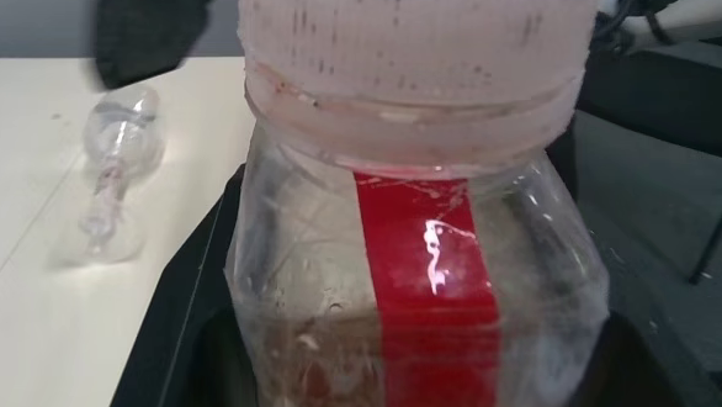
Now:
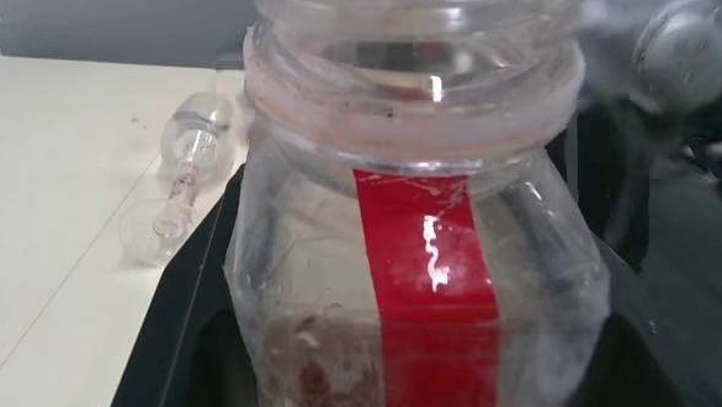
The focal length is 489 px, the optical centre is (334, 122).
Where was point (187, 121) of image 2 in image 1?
[110, 113]
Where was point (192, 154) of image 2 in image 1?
[118, 147]
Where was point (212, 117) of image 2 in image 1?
[137, 108]
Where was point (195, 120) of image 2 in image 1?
[118, 111]
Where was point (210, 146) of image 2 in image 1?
[136, 137]
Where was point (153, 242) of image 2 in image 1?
[81, 239]
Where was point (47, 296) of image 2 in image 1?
out of view
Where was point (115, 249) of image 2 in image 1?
[40, 251]
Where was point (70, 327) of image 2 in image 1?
out of view
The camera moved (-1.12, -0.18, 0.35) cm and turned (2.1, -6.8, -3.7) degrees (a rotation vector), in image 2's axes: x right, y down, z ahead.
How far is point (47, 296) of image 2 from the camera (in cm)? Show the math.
Match in image 1: out of view, so can't triangulate
Estimated depth ≈ 33.1 cm
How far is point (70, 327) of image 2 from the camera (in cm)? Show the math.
Match in image 1: out of view, so can't triangulate
Estimated depth ≈ 31.2 cm
